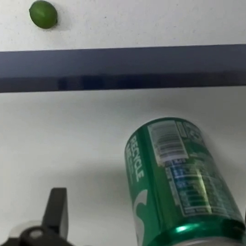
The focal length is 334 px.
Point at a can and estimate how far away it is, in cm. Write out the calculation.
Position in the image: (172, 182)
Endpoints: (132, 207), (230, 192)
Size in pixels = sqrt((230 - 132)**2 + (207 - 192)**2) = 99 px
Real size ~ 5.4 cm
Distance = focal length * real size / size in pixels = 334 * 5.4 / 99 = 18.2 cm
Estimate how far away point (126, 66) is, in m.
0.237
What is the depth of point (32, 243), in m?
0.108
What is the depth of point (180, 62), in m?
0.243
